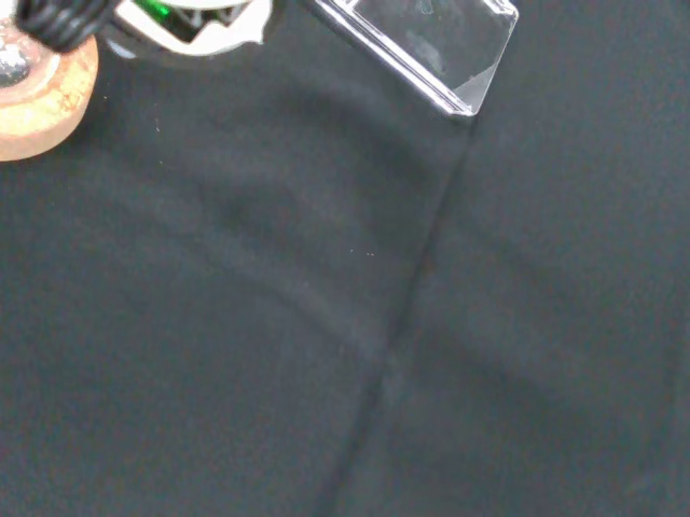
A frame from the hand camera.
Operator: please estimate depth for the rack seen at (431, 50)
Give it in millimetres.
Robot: ~404mm
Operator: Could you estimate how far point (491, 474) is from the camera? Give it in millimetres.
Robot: ~365mm
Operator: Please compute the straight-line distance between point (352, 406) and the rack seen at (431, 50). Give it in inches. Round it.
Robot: ~9in
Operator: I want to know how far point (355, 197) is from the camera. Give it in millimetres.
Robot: ~357mm
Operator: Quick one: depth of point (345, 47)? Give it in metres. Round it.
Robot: ~0.37m
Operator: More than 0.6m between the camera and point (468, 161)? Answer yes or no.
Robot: no
